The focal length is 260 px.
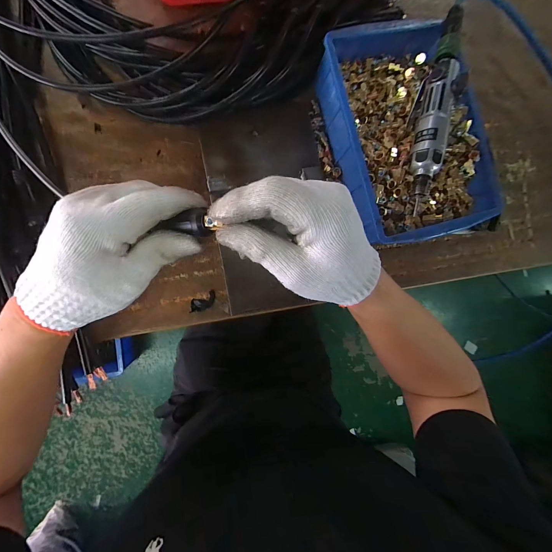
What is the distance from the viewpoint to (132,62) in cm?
33.8

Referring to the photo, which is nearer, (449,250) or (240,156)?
(240,156)

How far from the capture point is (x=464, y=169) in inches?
14.84

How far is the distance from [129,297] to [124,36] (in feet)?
1.155

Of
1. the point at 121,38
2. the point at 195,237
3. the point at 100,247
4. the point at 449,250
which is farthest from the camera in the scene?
the point at 449,250

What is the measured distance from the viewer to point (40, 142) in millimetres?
333

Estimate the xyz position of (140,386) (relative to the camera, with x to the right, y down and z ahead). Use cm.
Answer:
(-55.4, 45.1, 104.2)

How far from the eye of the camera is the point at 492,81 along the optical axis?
1.650 ft

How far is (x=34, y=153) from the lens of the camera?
12.92 inches

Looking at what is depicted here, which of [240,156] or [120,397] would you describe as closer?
[240,156]

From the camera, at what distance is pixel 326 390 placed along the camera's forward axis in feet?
1.749

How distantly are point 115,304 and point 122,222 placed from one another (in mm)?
68

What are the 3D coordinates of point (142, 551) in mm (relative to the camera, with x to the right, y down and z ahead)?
(-113, 232, 215)

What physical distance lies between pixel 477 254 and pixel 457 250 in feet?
0.166

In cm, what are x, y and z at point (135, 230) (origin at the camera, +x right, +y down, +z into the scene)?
(-10.0, -3.2, 18.1)

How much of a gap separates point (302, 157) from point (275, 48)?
141 mm

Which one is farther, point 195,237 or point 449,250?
point 449,250

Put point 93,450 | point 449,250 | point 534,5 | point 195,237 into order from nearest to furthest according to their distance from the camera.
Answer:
point 195,237 → point 449,250 → point 534,5 → point 93,450

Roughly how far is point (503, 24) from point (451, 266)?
1.566ft

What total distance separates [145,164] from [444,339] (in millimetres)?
456

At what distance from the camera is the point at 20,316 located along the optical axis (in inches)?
7.35

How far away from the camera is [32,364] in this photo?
20.2cm

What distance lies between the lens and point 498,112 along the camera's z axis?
481 mm
